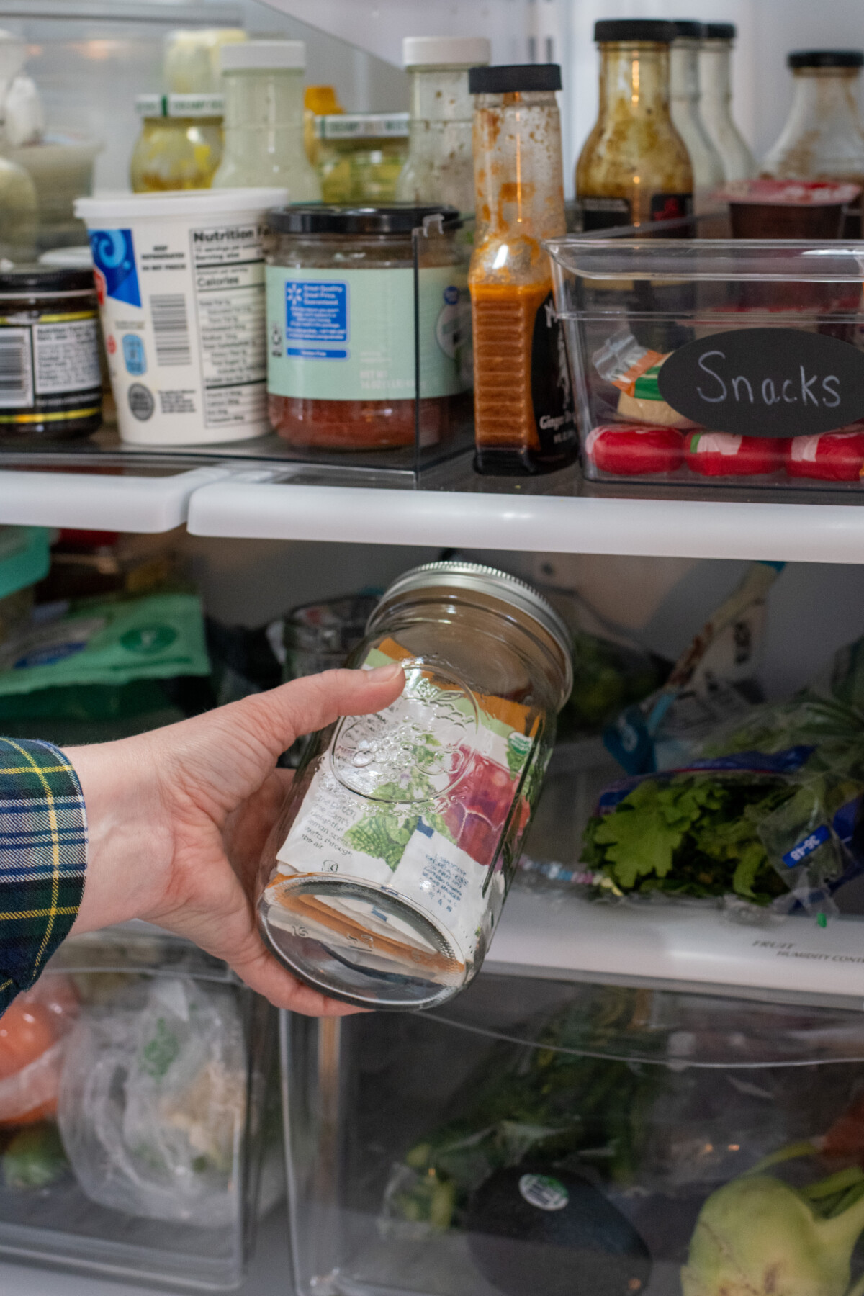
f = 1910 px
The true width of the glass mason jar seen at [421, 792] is 10.1 cm.
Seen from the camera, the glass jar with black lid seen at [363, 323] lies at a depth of 88.7 cm.
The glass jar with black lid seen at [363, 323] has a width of 9.1 cm.
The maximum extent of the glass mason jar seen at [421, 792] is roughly 19.8 cm.
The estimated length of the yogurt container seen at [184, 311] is 12.3 cm.
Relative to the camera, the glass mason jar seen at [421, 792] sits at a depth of 81.4 cm.
